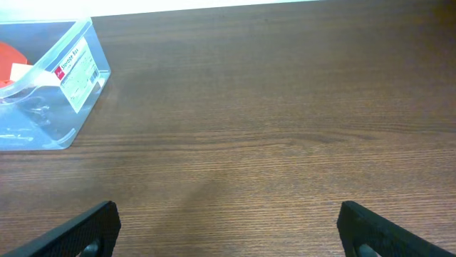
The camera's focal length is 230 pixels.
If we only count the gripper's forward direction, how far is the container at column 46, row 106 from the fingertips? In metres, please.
0.154 m
